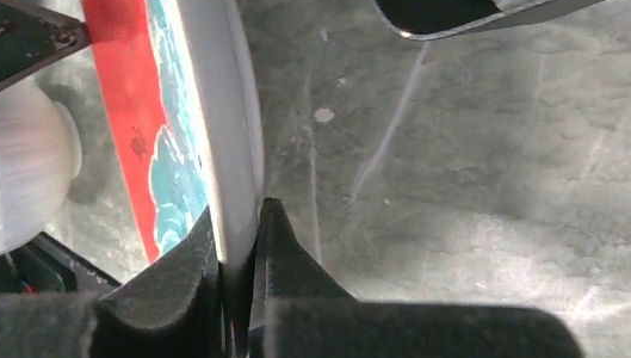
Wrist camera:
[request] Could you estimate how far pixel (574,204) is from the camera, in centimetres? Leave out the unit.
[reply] 14.4
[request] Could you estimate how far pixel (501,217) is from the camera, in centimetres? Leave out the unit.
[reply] 15.8
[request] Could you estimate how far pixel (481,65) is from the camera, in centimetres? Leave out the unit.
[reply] 14.9
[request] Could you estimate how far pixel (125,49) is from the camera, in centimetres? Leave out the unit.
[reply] 22.3
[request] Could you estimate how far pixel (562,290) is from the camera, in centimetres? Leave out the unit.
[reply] 15.3
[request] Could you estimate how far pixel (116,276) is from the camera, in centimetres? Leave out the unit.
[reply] 33.0
